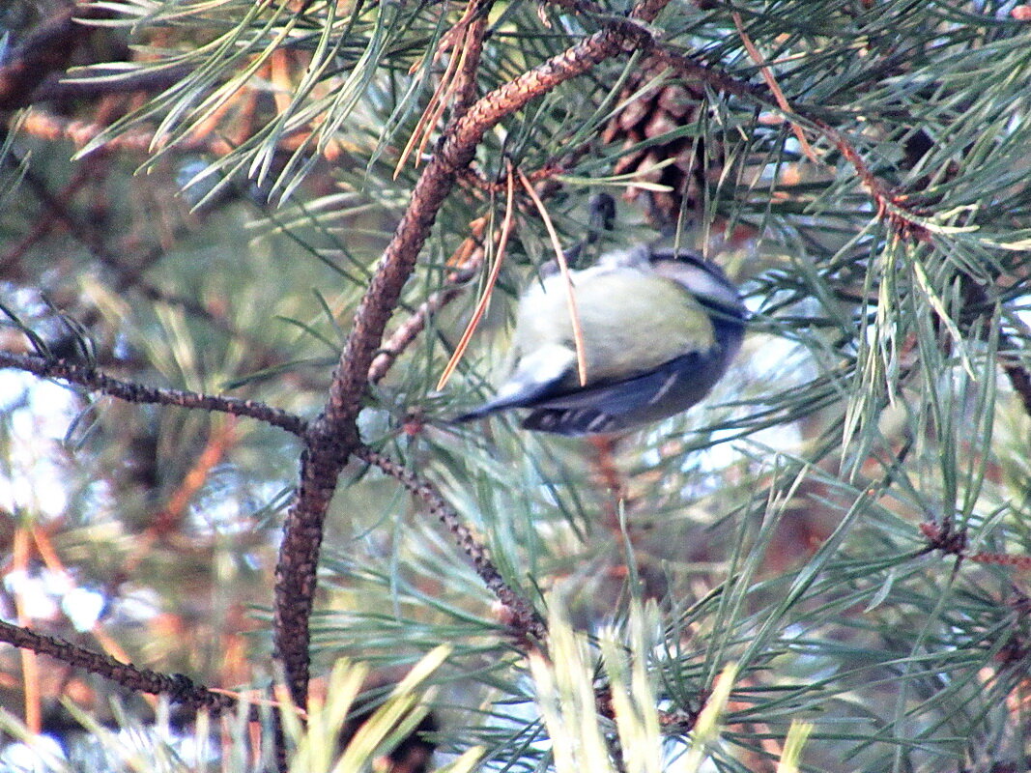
[request] The thin twig @ (x=773, y=87): how wide (meters)? Leave out the unit.
[reply] 0.003
[request] Compared to 0.09 m, is the pine cone @ (x=652, y=126) wider?
[reply] nope
[request] For real, which is bigger: the thin twig @ (x=773, y=87) or the bird @ (x=623, y=342)?
[reply] bird
